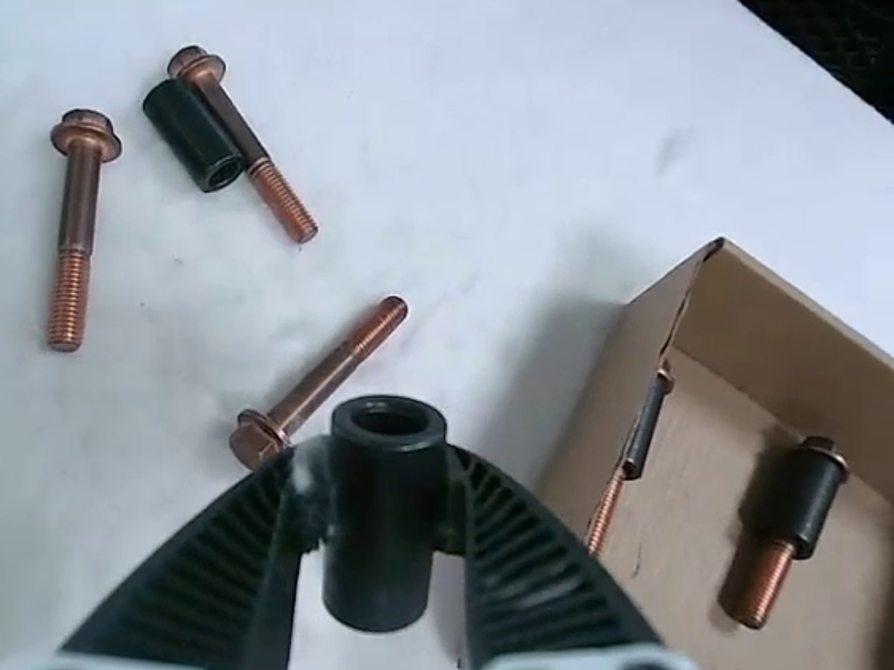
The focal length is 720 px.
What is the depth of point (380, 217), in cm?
26.4
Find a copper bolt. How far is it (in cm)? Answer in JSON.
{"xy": [318, 381], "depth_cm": 21.9}
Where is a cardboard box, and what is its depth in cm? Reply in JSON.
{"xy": [703, 317], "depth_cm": 25.2}
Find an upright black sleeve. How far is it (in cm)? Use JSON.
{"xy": [385, 505], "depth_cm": 11.5}
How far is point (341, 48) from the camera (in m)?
0.291
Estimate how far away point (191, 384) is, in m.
0.216
